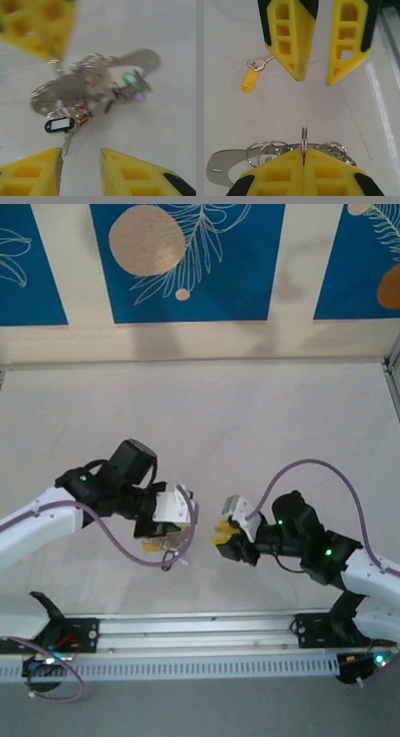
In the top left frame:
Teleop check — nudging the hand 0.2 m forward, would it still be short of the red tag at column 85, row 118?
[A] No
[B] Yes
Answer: A
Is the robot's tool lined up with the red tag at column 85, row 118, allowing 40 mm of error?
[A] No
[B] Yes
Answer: A
